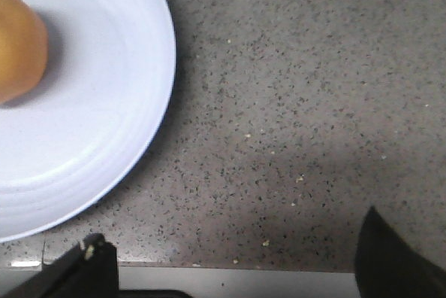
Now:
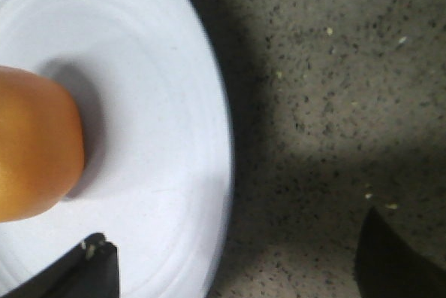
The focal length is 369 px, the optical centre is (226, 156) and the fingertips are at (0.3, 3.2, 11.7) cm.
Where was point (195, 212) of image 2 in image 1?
[127, 125]
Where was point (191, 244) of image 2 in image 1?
[119, 145]
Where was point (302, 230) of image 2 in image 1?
[196, 146]
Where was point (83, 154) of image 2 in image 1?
[43, 71]
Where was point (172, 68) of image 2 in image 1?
[130, 35]
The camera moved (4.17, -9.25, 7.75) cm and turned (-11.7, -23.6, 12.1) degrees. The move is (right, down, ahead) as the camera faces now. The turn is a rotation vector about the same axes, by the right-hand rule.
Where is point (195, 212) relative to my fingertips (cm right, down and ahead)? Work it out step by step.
Match in image 1: (127, 125)
Lens distortion: small
With the camera's turn undone = (127, 125) rotated by (11.7, 23.6, -12.1) degrees = (268, 54)
Shift in y = 54 - 212 = -158 px
Pixels from centre = 54 - 156 = -102 px
Depth = (focal length × move down - pixels from centre × move ahead) / shift = (369 × (-9.25) - (-102) × 7.75) / (-158) = (-3413.25 - (-790.5)) / (-158) = -2622.75 / (-158) = 16.6 cm
Right of the camera = (x - centre x) × depth / focal length = (195 - 226) × 16.6 / 369 = -1.4 cm
Down from the camera = (y - centre y) × depth / focal length = (212 - 156) × 16.6 / 369 = 2.5 cm
Offset = (right, down, depth) - fingertips = (-1.4, 2.5, 16.6) - (0.3, 3.2, 11.7) = (-1.7, -0.7, 4.9) cm
Is that point where the fingertips would close? no
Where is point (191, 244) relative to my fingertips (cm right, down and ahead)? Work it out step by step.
Match in image 1: (119, 145)
Lens distortion: small
With the camera's turn undone = (119, 145) rotated by (11.7, 23.6, -12.1) degrees = (265, 76)
Shift in y = 76 - 244 = -168 px
Pixels from centre = 76 - 156 = -80 px
Depth = (focal length × move down - pixels from centre × move ahead) / shift = (369 × (-9.25) - (-80) × 7.75) / (-168) = (-3413.25 - (-620)) / (-168) = -2793.25 / (-168) = 16.6 cm
Right of the camera = (x - centre x) × depth / focal length = (191 - 226) × 16.6 / 369 = -1.6 cm
Down from the camera = (y - centre y) × depth / focal length = (244 - 156) × 16.6 / 369 = 4.0 cm
Offset = (right, down, depth) - fingertips = (-1.6, 4.0, 16.6) - (0.3, 3.2, 11.7) = (-1.9, 0.8, 4.9) cm
Is that point where the fingertips would close? no
